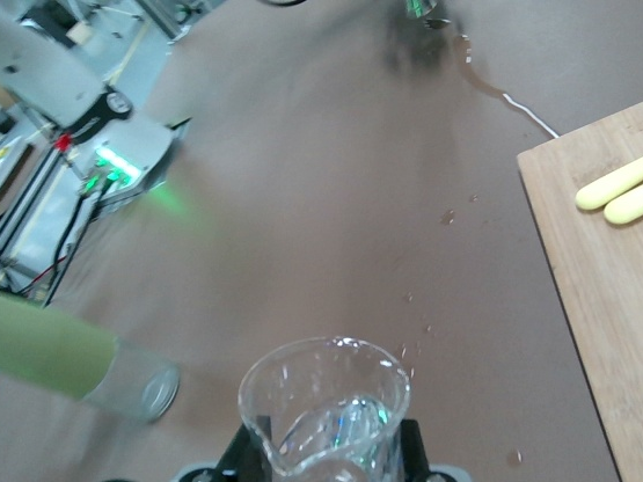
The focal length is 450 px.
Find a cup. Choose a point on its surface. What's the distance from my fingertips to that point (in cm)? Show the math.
Where the fingertips would meet: pixel (333, 443), depth ~ 16.4 cm
Cup: pixel (48, 348), depth ~ 40.5 cm
Forward = object depth - fingertip depth = 40.5 - 16.4 = 24.1 cm
Right of the fingertips ~ -27.7 cm
Down from the fingertips ~ 0.3 cm
Straight-line distance = sqrt(forward**2 + right**2 + down**2) = sqrt(24.1**2 + (-27.7)**2 + 0.3**2) = 36.7 cm
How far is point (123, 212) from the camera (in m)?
0.862
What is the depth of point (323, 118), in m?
0.644
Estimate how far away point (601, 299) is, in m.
0.295
